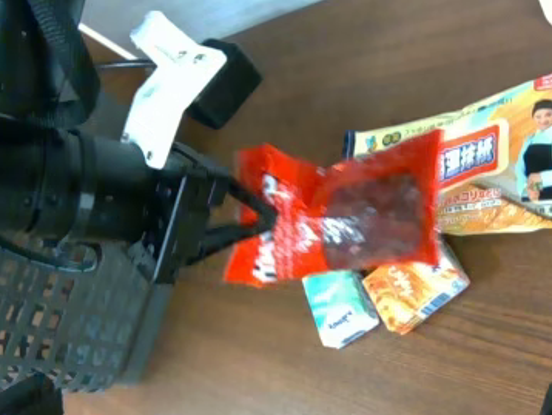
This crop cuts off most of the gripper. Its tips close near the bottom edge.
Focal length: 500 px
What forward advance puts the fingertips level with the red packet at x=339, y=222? Still 220 millimeters.
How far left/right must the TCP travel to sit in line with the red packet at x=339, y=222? Should be 26 millimeters to the right.
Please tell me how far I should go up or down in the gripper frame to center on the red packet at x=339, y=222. Go 63 millimeters down.
